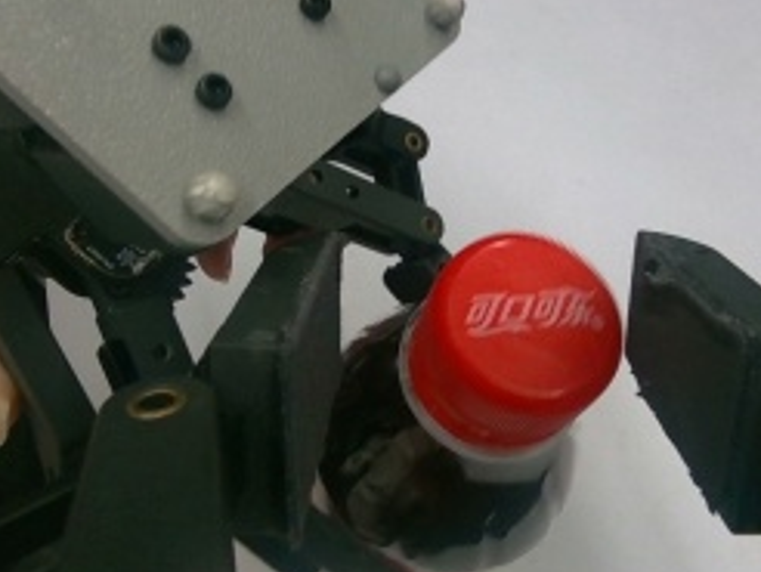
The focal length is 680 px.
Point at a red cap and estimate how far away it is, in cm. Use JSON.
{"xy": [515, 341], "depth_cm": 8.9}
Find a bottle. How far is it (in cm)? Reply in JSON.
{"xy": [477, 372], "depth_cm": 9.4}
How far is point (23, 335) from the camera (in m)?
0.095
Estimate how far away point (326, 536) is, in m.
0.137
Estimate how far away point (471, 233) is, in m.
0.339
